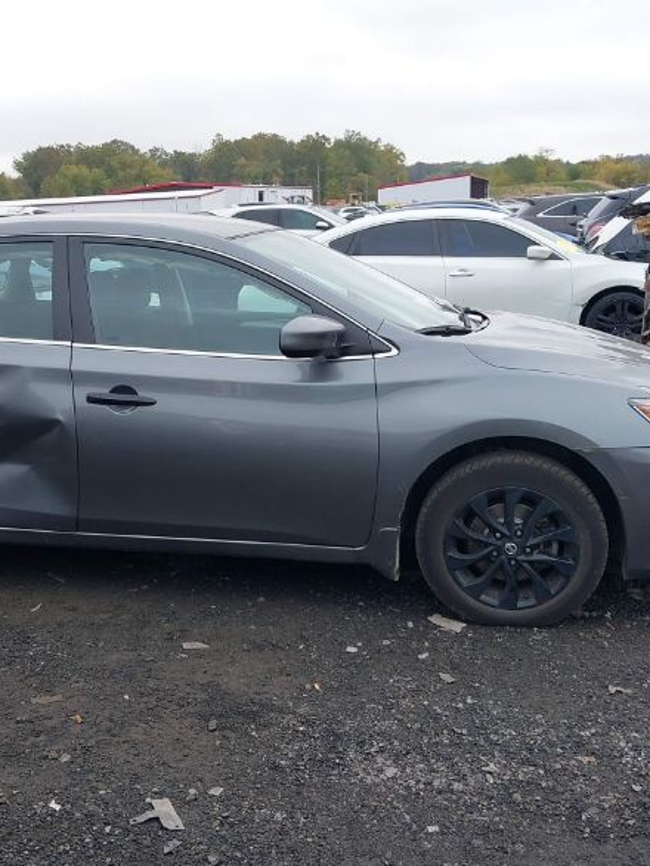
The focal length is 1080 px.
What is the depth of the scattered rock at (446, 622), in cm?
455.1
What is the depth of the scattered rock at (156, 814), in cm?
326.6
